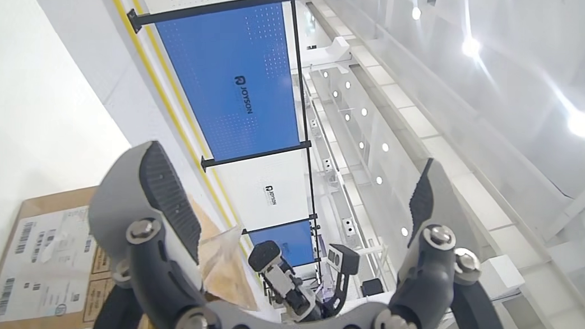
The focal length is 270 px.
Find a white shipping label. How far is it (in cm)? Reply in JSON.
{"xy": [51, 251], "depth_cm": 24.0}
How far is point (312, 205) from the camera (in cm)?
366.8
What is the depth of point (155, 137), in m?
1.916
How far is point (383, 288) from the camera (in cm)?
698.8
